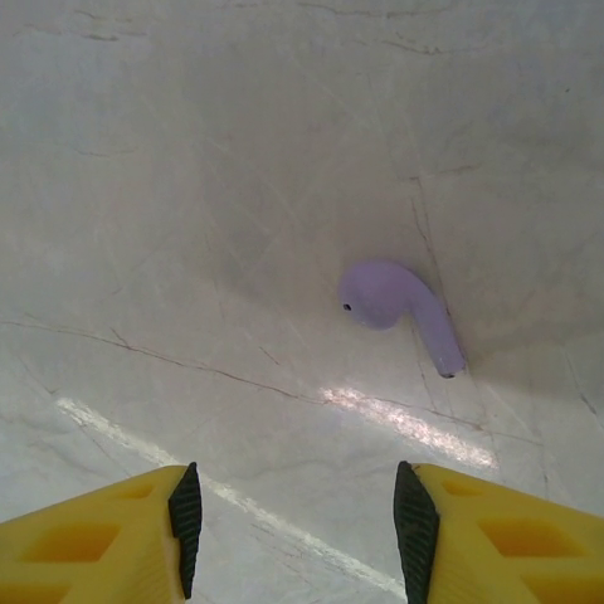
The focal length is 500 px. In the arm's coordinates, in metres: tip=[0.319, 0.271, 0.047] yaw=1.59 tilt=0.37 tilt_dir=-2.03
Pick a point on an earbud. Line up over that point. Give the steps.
Earbud: at (379, 290)
Spot straight below the gripper: (340, 405)
Offset right in the picture ≈ 0.010 m
Offset up in the picture ≈ 0.033 m
Picture right, in the arm's axes = (cos(yaw), sin(yaw)) = (cos(1.59), sin(1.59)) = (-0.019, 1.000)
Picture up, in the arm's axes = (-sin(yaw), cos(yaw)) = (-1.000, -0.019)
Move = offset right × picture right + offset up × picture up = 0.010 × (-0.019, 1.000) + 0.033 × (-1.000, -0.019) = (-0.033, 0.009) m
Target = tip + move = (0.319, 0.271) + (-0.033, 0.009) = (0.286, 0.280) m
Distance to move = √((-0.033)² + 0.009²) = 0.034 m
Lined up to begin with (within 0.02 m)? 0.034 ≥ 0.02, so no
